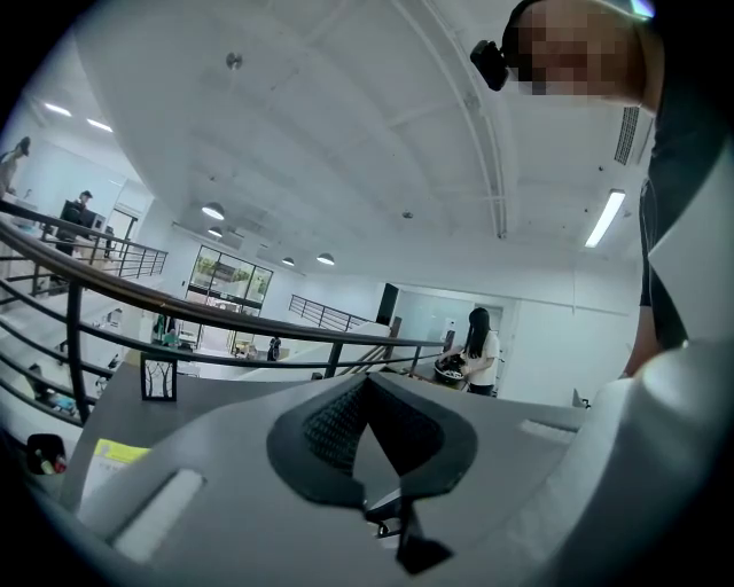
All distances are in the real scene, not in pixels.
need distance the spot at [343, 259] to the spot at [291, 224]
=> 6.8 feet
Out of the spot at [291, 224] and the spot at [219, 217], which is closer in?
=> The spot at [219, 217]
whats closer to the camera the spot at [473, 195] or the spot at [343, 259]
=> The spot at [473, 195]
